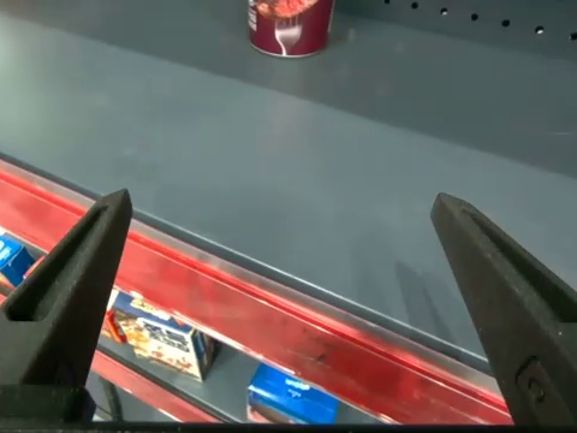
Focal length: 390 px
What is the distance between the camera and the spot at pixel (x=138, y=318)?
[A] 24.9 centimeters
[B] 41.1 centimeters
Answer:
B
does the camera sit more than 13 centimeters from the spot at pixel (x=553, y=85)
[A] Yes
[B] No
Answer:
A
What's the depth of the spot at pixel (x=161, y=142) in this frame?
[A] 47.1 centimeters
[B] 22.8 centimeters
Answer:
B
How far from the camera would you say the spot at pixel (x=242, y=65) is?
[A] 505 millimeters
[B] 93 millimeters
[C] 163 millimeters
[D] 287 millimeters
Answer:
D
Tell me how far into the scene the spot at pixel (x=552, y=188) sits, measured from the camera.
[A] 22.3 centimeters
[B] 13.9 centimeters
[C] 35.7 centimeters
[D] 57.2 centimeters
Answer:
A
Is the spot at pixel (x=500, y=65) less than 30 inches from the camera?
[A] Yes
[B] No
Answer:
A
